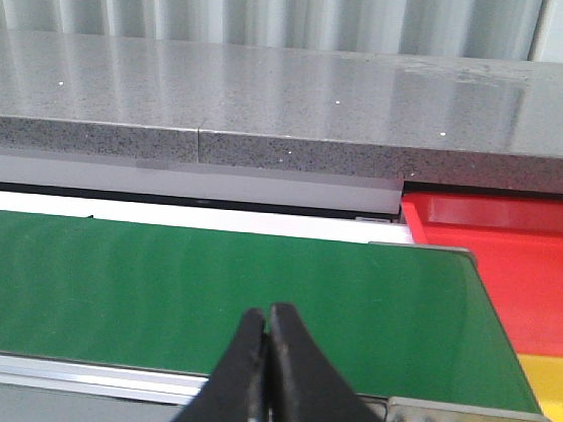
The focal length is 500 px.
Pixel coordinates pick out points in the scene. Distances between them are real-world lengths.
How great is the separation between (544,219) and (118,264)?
42.3 cm

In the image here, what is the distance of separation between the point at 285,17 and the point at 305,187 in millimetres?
561

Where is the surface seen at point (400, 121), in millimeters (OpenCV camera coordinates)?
(136, -103, 572)

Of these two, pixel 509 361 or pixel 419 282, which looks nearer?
pixel 509 361

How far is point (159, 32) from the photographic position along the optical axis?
0.992 m

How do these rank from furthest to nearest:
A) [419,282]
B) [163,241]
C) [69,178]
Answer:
[69,178], [163,241], [419,282]

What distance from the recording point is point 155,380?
247 millimetres

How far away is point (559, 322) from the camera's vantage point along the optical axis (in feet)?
1.316

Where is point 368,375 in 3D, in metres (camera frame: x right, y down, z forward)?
(0.044, 0.083, 0.253)

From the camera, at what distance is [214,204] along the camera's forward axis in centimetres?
57.2

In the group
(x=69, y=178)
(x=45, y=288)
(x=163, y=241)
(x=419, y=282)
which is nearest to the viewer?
(x=45, y=288)

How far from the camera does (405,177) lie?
0.512 metres

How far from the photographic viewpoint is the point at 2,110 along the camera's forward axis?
54.6 centimetres

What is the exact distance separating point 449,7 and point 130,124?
686 millimetres

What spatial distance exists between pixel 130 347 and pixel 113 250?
0.104 metres

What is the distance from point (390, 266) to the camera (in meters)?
0.345

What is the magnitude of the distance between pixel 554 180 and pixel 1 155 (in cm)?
59.4

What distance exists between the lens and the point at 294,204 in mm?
563

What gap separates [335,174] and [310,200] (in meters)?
0.050

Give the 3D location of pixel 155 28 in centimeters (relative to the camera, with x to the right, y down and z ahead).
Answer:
(-25.1, -36.3, 98.9)

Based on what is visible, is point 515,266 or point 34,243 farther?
point 515,266

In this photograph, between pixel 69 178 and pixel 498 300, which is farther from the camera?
pixel 69 178

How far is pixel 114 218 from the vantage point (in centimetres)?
52.7
